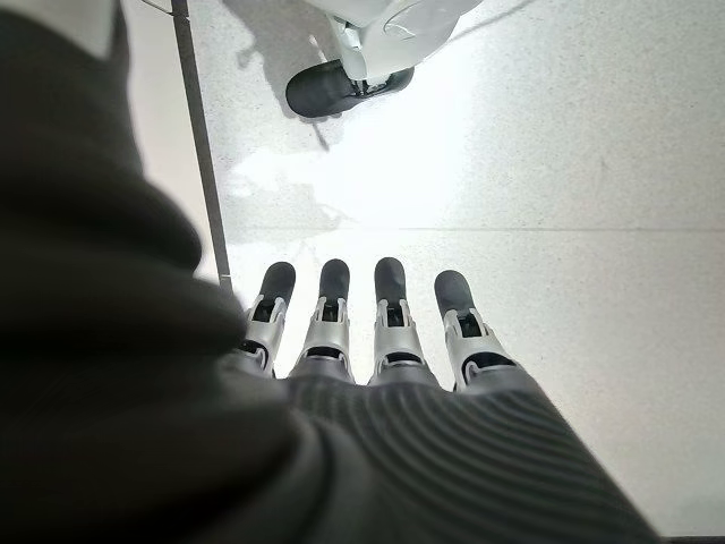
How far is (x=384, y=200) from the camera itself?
521mm

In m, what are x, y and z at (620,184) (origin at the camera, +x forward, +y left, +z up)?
(0.502, -0.429, 0.136)

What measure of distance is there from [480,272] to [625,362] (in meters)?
0.350

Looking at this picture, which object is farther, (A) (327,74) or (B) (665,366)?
(B) (665,366)

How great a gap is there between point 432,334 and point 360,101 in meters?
0.401

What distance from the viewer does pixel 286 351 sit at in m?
0.628

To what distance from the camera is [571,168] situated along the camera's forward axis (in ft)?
1.626

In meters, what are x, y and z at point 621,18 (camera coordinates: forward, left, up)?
(0.419, -0.368, 0.329)

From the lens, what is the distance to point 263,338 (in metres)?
0.097

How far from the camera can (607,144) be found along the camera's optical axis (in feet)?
1.580

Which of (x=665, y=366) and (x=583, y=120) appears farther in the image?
(x=665, y=366)

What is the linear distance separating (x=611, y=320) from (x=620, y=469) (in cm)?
40.8

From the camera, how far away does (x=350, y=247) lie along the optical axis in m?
0.551

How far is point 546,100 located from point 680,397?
656 mm

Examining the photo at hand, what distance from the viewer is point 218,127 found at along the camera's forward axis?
1.588 ft

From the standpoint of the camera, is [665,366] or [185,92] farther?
[665,366]

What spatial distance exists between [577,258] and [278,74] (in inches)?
21.27

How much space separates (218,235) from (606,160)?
58.5 cm

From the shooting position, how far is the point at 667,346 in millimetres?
610

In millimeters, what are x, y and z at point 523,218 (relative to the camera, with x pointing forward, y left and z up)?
(525, -296, 89)

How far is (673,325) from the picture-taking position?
1.942 feet
